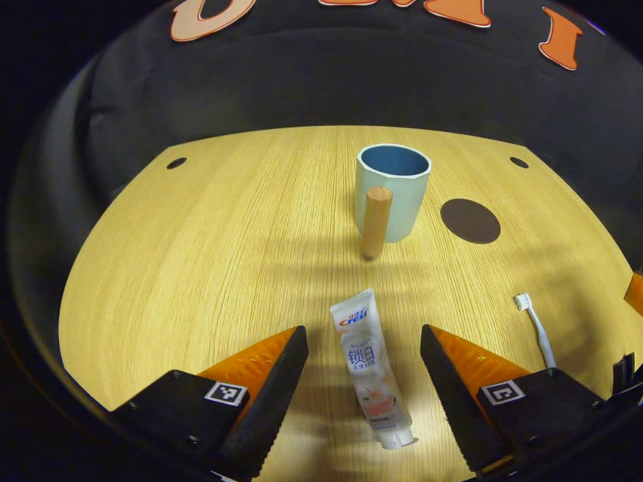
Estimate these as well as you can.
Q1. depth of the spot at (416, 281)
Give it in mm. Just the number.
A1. 235

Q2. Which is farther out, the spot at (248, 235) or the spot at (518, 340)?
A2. spot at (248, 235)

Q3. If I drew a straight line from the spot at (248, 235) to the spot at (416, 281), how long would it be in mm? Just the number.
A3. 220

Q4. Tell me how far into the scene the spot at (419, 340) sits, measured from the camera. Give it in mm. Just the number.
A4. 188

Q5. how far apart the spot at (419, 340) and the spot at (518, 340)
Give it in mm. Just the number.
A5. 116

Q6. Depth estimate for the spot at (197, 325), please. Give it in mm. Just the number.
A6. 217

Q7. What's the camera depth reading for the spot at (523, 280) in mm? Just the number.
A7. 212

